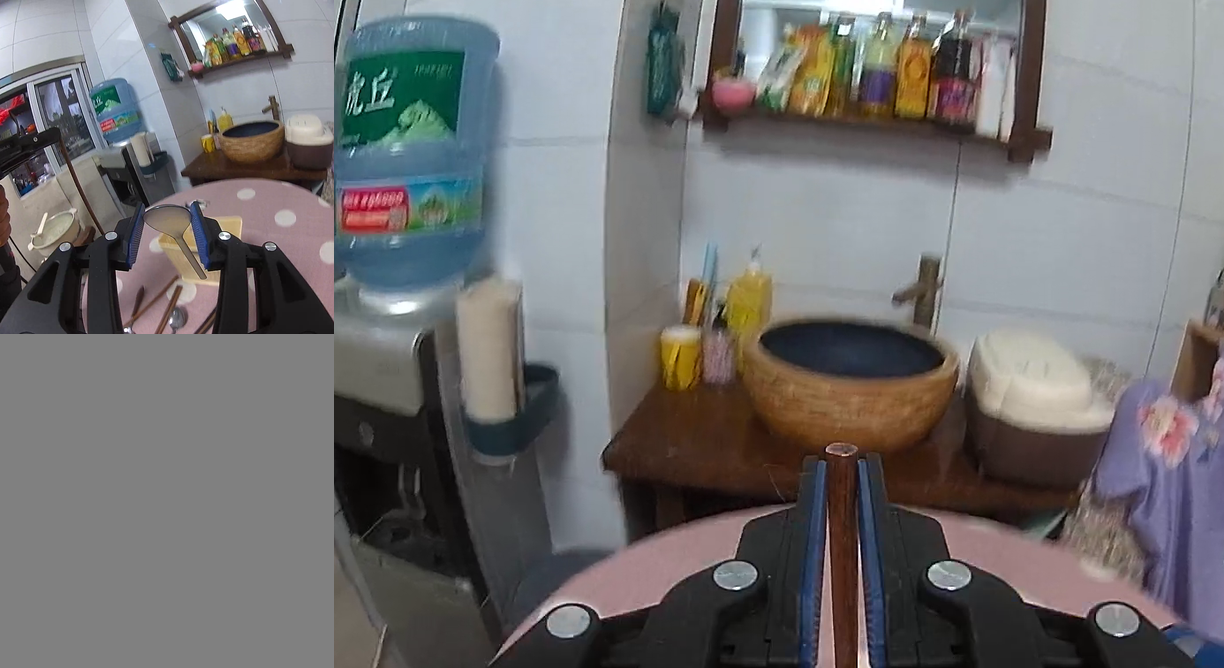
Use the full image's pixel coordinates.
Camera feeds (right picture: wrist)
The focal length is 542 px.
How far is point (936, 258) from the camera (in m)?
1.08
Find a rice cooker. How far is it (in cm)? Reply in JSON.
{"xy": [1035, 403], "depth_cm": 74.3}
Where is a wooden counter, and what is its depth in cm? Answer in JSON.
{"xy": [700, 446], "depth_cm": 84.9}
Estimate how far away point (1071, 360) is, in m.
0.85
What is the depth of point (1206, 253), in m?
1.16
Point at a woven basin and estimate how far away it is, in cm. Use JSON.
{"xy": [850, 383], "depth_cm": 79.4}
